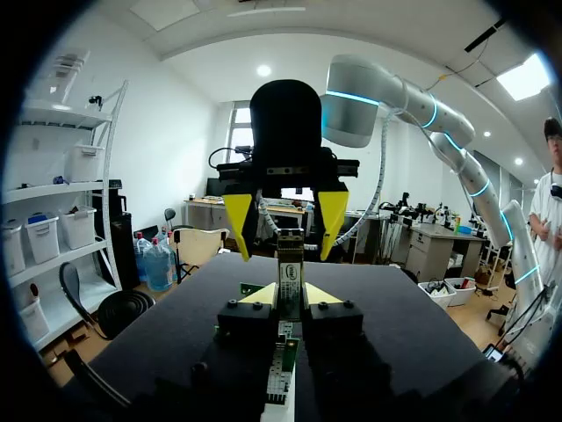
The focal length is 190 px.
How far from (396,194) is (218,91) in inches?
137.82

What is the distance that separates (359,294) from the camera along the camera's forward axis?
434 millimetres

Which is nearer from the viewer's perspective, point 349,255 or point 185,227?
point 185,227

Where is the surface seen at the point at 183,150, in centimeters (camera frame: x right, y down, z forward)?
(-161.0, -97.9, 236.8)

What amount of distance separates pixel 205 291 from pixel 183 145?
2699 millimetres

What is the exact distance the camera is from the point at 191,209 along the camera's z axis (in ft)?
8.98

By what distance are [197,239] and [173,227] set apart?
3.917ft

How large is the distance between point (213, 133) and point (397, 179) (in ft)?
11.27

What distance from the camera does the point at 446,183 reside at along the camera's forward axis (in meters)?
2.31

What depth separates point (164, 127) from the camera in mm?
1834

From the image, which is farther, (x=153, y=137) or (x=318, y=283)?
(x=153, y=137)

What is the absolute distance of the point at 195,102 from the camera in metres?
2.30

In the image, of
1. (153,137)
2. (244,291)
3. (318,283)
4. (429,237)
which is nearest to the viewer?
(244,291)

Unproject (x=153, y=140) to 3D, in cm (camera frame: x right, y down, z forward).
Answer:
(-170.2, -93.4, 170.4)

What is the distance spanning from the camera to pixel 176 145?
218.2cm

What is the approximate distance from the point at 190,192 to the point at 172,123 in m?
1.16

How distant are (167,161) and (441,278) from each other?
372.3 centimetres

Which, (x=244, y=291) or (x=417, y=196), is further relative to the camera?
(x=417, y=196)

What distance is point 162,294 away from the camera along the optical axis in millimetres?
1322

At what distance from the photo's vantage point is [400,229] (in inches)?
81.74

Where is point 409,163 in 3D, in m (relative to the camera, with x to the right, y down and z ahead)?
(1.984, -0.858, 2.502)

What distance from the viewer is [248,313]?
2.81 inches

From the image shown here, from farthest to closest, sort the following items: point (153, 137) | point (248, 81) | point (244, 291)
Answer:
point (248, 81), point (153, 137), point (244, 291)
